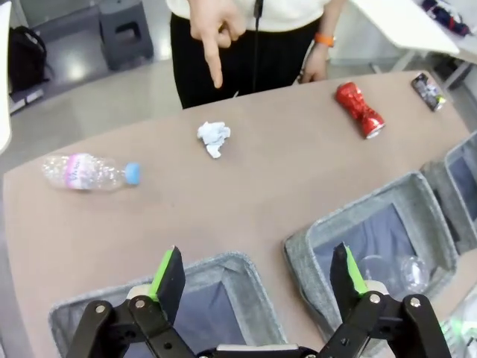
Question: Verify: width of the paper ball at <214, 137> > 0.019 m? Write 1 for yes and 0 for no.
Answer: 1

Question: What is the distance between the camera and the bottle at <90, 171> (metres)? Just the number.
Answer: 0.366

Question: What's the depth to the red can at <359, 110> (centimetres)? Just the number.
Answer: 51.4

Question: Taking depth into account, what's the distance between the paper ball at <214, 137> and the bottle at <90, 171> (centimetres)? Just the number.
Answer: 20.5

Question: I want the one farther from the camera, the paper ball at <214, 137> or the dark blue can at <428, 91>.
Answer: dark blue can

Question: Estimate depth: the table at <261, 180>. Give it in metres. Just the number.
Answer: 0.455

